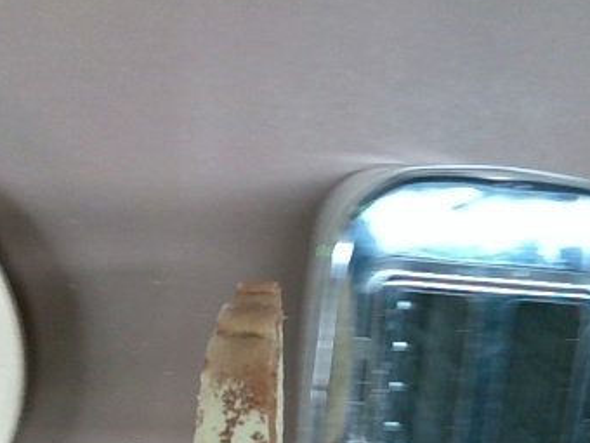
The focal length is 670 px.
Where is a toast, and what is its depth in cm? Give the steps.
Location: (240, 416)
Edge pixels: (196, 406), (283, 406)
Size in the image = 283 − 196 = 87 px
Actual size ≈ 2.0 cm
Depth = focal length × actual size / size in the image = 670 × 2.0 / 87 = 15.4 cm
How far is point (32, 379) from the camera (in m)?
0.507
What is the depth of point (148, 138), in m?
0.471
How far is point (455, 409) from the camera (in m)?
0.320
